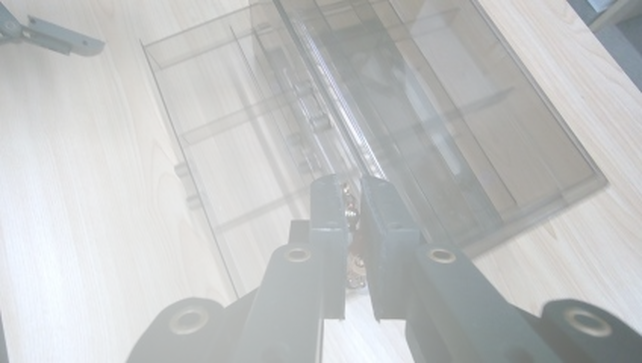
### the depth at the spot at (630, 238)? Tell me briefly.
About 28.9 cm.

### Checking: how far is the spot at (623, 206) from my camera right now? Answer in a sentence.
That's 29.8 cm.

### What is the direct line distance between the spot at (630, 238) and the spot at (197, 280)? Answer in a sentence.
I'd say 36.9 cm.

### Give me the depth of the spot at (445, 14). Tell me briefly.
24.6 cm or so.

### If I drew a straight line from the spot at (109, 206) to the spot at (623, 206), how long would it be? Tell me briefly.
Estimated: 44.1 cm.

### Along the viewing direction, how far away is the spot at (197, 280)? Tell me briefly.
Roughly 24.1 cm from the viewpoint.

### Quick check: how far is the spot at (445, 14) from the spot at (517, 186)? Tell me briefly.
~14.1 cm

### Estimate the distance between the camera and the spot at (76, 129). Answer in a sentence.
The camera is 26.7 cm from the spot at (76, 129).

